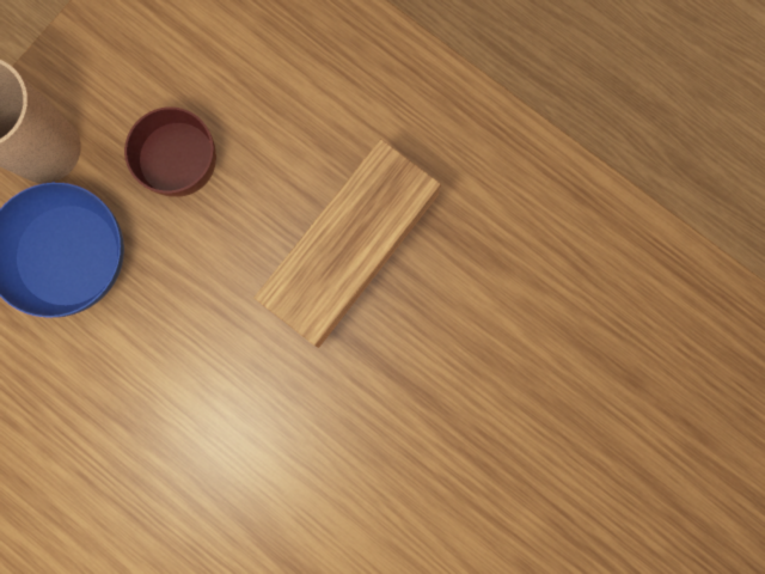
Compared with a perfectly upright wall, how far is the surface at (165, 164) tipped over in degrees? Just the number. 90
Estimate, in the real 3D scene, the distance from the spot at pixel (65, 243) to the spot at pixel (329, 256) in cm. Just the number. 23
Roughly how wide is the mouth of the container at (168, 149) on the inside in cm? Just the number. 7
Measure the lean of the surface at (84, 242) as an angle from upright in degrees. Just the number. 90
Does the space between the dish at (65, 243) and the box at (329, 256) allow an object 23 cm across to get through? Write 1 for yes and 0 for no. 0
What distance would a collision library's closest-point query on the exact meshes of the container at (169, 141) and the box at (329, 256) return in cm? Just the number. 10
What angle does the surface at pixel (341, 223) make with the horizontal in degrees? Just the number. 0
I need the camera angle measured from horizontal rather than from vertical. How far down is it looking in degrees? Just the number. 83
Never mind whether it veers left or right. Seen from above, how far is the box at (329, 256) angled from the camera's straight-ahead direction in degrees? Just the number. 38
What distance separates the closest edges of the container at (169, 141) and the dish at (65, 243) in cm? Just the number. 3
